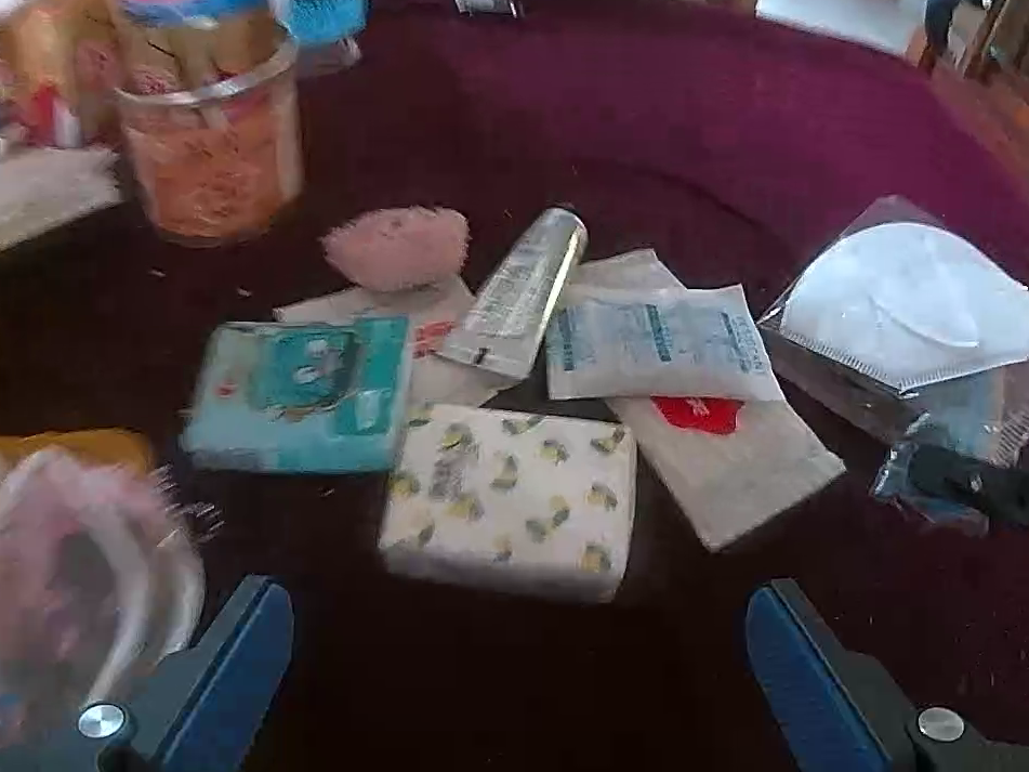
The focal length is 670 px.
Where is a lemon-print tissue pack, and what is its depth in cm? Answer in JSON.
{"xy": [519, 502], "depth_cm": 19.6}
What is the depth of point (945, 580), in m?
0.225
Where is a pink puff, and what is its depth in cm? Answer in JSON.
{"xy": [399, 248], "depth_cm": 25.7}
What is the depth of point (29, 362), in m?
0.228
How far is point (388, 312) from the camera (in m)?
0.265
